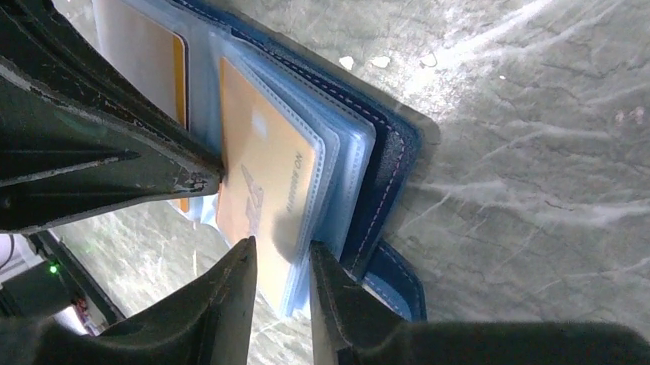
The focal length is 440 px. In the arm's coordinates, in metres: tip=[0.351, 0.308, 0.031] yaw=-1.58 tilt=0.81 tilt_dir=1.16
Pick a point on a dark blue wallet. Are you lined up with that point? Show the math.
Dark blue wallet: at (373, 263)
Going straight down, the gripper lands at: (285, 245)
Error right in the image ≈ 0.028 m
Error up in the image ≈ 0.000 m
Image right, in the arm's axes = (cos(yaw), sin(yaw)) = (cos(-1.58), sin(-1.58)) = (-0.009, -1.000)
Image up, in the arm's axes = (-sin(yaw), cos(yaw)) = (1.000, -0.009)
Move = error right · image right + error up · image up = 0.028 · (-0.009, -1.000) + 0.000 · (1.000, -0.009) = (0.000, -0.028) m
Target = tip + move = (0.351, 0.308) + (0.000, -0.028) = (0.351, 0.280) m
Length of the move = √(0.000² + (-0.028)²) = 0.028 m
Lined up (within 0.02 m)? 0.028 ≥ 0.02, so no
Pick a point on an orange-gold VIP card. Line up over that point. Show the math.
Orange-gold VIP card: at (267, 151)
Going straight down, the gripper lands at: (285, 245)
Error right in the image ≈ -0.008 m
Error up in the image ≈ 0.032 m
Image right, in the arm's axes = (cos(yaw), sin(yaw)) = (cos(-1.58), sin(-1.58)) = (-0.009, -1.000)
Image up, in the arm's axes = (-sin(yaw), cos(yaw)) = (1.000, -0.009)
Move = error right · image right + error up · image up = -0.008 · (-0.009, -1.000) + 0.032 · (1.000, -0.009) = (0.032, 0.008) m
Target = tip + move = (0.351, 0.308) + (0.032, 0.008) = (0.383, 0.316) m
Length of the move = √(0.032² + 0.008²) = 0.033 m
Lined up before moving (within 0.02 m)? 0.033 ≥ 0.02, so no
